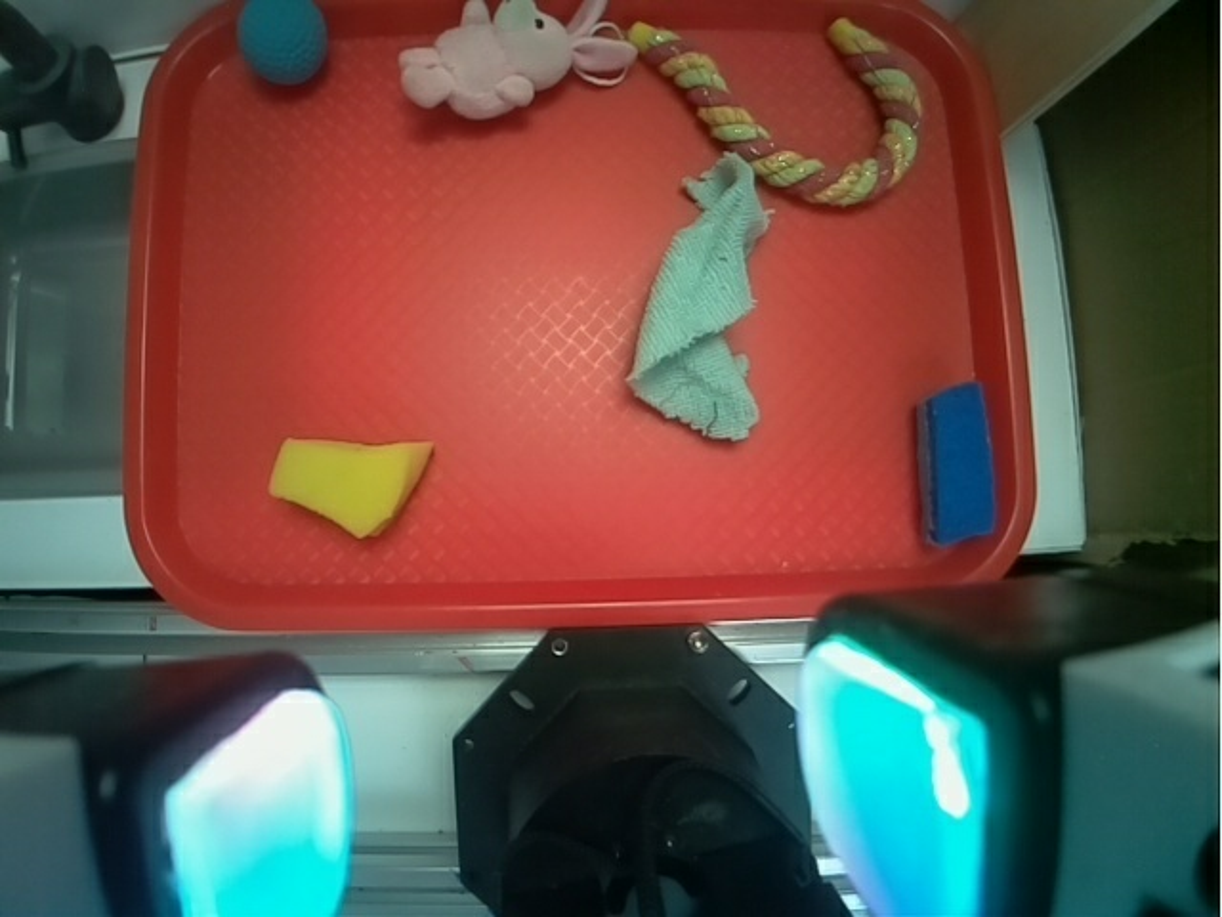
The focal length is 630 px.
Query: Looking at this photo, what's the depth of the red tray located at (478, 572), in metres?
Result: 0.274 m.
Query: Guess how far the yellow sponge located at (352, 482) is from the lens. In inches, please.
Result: 10.1 in.
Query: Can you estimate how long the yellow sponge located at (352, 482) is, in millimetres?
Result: 59 mm.
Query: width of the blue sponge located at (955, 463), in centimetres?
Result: 3.2 cm.
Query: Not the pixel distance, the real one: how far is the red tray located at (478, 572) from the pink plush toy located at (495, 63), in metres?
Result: 0.216 m.
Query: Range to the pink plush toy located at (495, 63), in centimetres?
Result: 25.7 cm.
